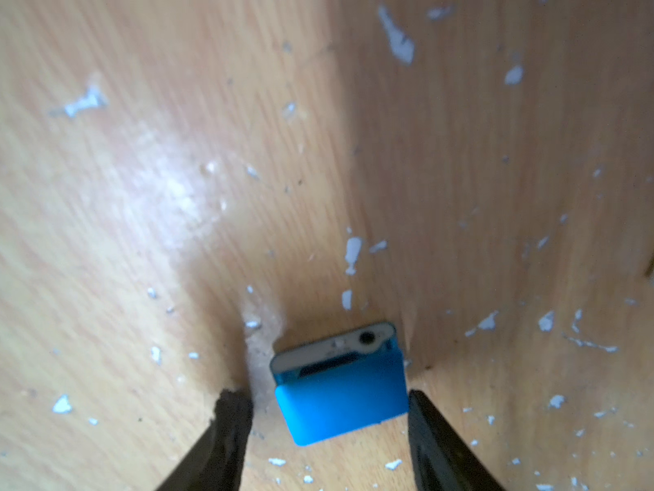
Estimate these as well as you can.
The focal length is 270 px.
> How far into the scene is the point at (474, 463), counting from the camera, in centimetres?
6.6
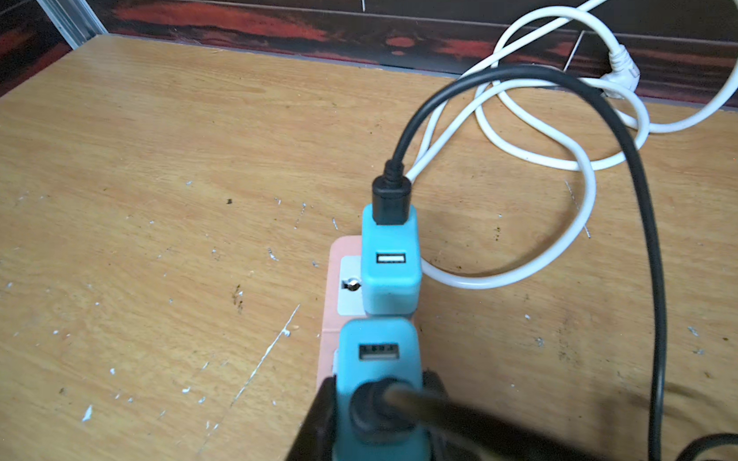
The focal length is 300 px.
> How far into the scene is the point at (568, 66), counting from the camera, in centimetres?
29.7
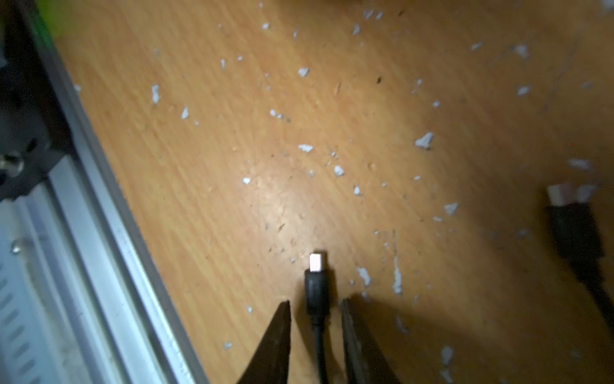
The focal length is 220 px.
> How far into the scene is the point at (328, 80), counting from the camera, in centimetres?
10.5
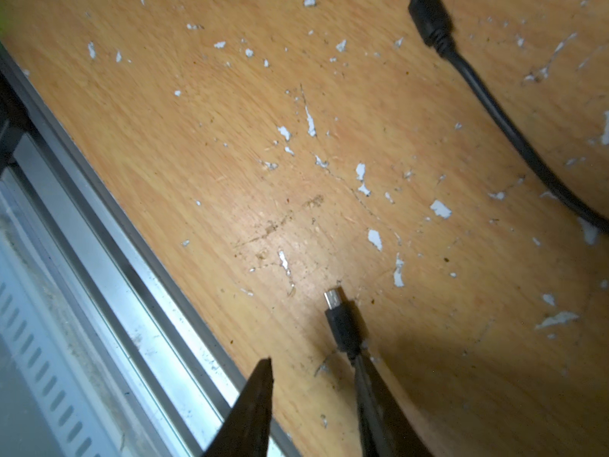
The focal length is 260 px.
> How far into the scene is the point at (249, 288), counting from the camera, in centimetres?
13.6
